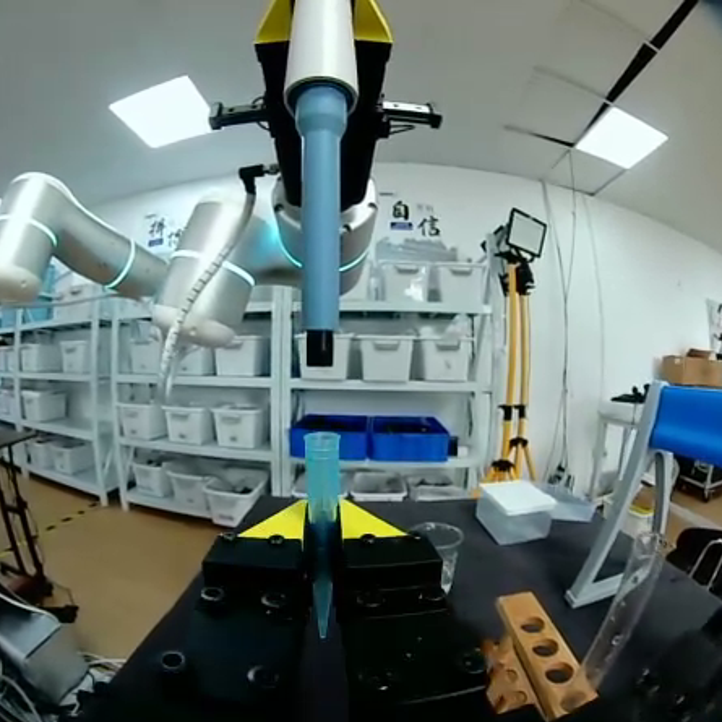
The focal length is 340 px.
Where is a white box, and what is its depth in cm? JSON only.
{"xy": [240, 425], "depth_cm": 191.2}
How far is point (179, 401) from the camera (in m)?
2.417
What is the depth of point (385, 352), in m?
1.701
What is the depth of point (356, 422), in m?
2.214
